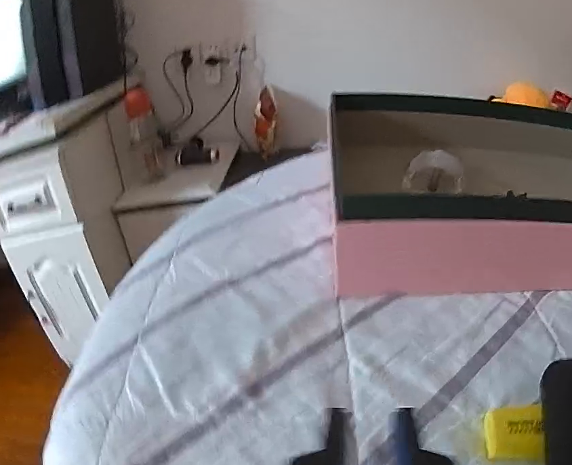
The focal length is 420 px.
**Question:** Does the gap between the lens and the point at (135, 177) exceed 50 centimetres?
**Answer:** yes

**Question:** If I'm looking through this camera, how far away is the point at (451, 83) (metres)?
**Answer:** Depth: 1.22 metres.

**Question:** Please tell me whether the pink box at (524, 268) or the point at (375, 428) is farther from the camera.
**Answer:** I think the pink box at (524, 268).

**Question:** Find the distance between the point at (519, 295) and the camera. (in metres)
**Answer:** About 0.21 metres.

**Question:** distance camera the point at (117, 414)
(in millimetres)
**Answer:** Estimated at 162 millimetres.

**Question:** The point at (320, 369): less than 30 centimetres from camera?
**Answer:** yes

